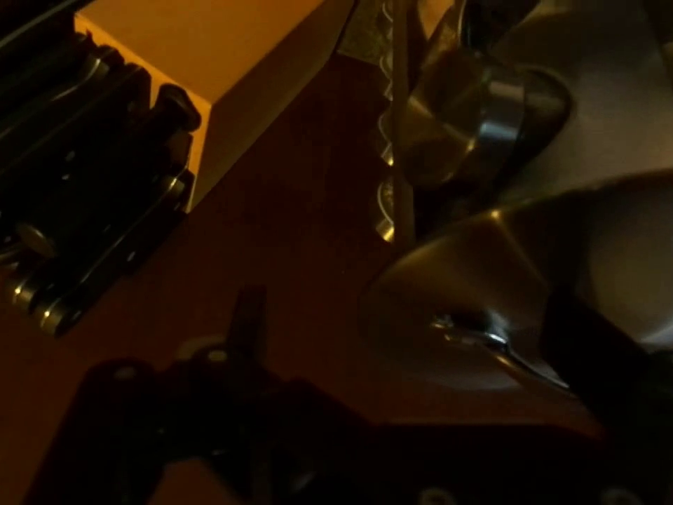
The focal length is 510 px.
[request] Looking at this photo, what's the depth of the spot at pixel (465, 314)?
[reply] Approx. 19.1 cm
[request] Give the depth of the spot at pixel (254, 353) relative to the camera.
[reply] Approx. 12.7 cm
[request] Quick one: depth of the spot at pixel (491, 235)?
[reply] Approx. 16.2 cm
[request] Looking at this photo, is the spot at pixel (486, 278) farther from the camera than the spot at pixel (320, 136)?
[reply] Nope
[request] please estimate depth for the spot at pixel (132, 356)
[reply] Approx. 31.4 cm
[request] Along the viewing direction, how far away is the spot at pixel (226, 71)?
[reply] Approx. 28.4 cm
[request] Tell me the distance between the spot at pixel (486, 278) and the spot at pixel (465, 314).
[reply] Approx. 2.2 cm
